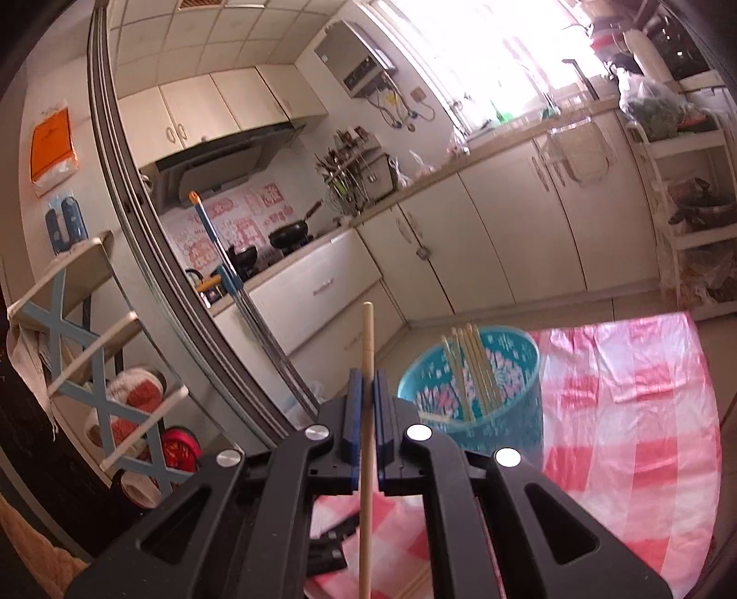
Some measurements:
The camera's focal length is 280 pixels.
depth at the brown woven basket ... No brown woven basket visible.
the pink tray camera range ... Can't see any pink tray.
the basket depth value ... 10.2 inches.
